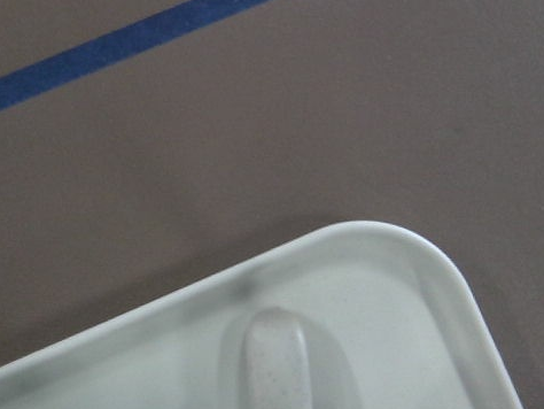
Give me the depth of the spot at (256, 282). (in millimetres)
165
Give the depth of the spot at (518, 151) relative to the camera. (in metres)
0.177
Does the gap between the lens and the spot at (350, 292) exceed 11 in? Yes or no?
no
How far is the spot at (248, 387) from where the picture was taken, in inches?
6.4
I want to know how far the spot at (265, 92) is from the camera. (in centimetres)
17.2
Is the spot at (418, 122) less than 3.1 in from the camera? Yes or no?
no
